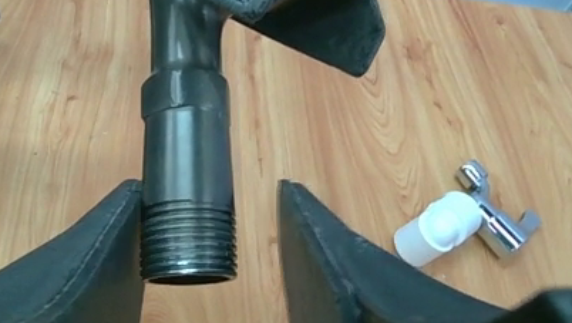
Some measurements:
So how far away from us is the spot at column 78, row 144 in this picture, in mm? 480 millimetres
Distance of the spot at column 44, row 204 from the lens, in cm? 44.3 centimetres
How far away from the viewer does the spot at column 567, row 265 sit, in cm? 54.8 centimetres
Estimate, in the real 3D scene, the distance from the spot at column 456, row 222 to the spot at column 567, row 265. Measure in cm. 13.1 centimetres
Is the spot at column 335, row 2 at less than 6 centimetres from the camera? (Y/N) N
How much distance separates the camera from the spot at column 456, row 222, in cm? 48.5 centimetres
